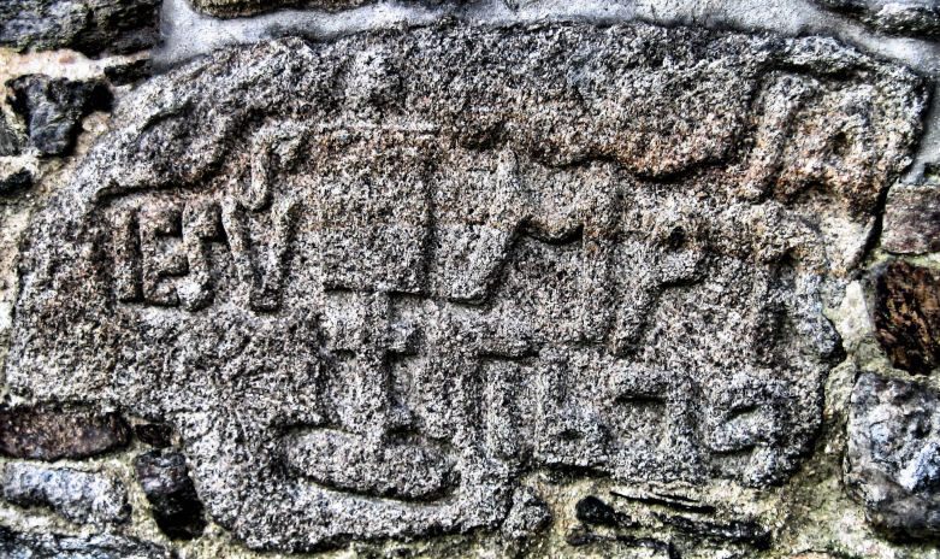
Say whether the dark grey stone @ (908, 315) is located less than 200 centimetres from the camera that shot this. Yes.
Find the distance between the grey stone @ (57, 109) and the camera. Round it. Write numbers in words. One hundred thirty centimetres.
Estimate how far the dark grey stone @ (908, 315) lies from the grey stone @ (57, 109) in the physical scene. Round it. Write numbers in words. Seventy-eight centimetres.
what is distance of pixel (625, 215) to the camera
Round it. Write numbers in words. One hundred twenty-three centimetres.
